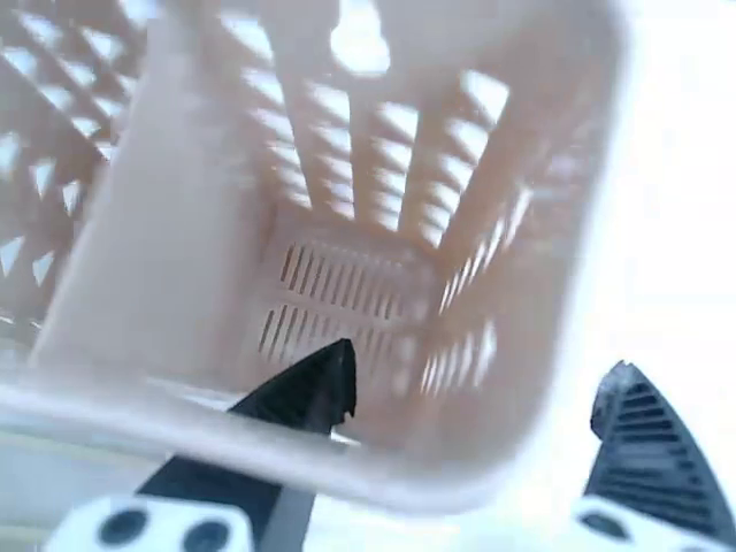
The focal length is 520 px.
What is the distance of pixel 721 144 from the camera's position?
9.70 inches

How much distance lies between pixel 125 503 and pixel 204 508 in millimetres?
12

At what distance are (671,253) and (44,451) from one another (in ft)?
0.974

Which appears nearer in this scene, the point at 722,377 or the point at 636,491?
the point at 636,491

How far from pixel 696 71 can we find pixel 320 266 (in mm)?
202

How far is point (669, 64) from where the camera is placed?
24.9cm

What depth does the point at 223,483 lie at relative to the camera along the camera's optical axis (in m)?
0.086

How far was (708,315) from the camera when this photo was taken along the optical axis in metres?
0.237

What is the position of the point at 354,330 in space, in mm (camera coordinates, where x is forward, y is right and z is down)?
(248, -3, 29)

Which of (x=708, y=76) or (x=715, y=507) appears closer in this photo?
(x=715, y=507)

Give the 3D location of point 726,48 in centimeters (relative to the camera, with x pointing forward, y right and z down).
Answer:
(25.0, 17.6, -10.6)

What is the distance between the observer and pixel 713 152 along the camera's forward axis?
246mm

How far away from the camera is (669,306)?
0.237 metres

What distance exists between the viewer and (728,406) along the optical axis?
0.762 feet

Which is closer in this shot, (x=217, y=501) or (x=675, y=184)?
(x=217, y=501)

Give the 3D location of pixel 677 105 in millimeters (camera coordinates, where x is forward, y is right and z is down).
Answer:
(248, 150, -78)

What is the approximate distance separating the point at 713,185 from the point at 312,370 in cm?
22.4

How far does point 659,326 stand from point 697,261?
35 mm

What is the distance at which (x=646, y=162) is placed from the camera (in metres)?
0.247

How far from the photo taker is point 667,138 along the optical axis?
24.8cm

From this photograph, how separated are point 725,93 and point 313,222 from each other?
0.206 m
